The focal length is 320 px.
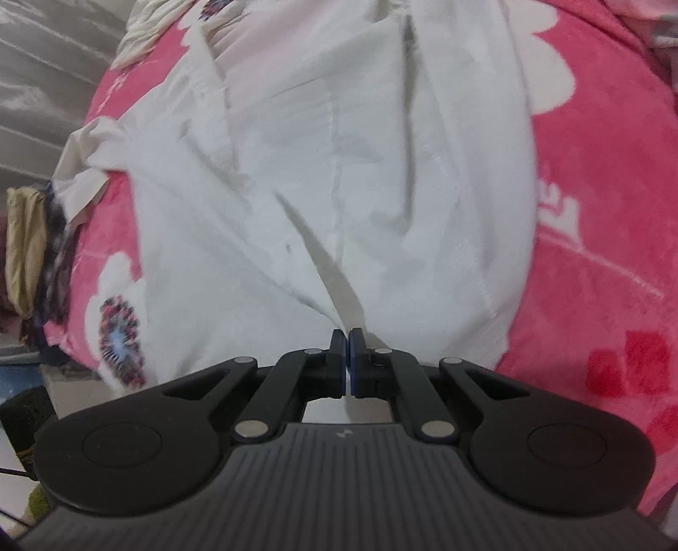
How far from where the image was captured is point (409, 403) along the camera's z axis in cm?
6.8

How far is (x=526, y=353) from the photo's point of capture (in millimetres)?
152

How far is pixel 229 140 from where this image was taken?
255mm

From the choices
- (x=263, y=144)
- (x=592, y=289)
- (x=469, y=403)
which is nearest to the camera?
(x=469, y=403)

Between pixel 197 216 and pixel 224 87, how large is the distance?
0.479ft

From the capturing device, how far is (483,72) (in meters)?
0.17

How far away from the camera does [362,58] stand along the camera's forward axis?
0.20m

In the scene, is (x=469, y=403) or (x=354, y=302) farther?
(x=354, y=302)

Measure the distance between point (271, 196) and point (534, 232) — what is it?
0.18m

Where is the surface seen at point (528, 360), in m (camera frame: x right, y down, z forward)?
(0.102, 0.048, 0.152)

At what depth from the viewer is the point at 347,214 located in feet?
0.66

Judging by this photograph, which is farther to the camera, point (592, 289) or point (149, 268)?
point (149, 268)

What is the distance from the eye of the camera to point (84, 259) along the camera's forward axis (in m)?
0.37

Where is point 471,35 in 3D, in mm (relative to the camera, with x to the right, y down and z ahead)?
(96, -182, 177)

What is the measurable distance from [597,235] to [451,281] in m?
0.10

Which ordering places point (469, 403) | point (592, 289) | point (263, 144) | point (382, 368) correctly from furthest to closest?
1. point (263, 144)
2. point (592, 289)
3. point (382, 368)
4. point (469, 403)

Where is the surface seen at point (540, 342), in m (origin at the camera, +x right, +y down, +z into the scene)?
(0.108, 0.038, 0.150)

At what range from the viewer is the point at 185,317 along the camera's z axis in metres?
0.25

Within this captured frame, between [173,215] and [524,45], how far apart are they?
1.126ft

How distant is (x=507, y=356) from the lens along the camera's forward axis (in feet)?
0.51

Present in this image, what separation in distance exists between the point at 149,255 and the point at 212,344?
0.13 m

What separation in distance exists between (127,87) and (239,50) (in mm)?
345

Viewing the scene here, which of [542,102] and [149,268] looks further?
[149,268]
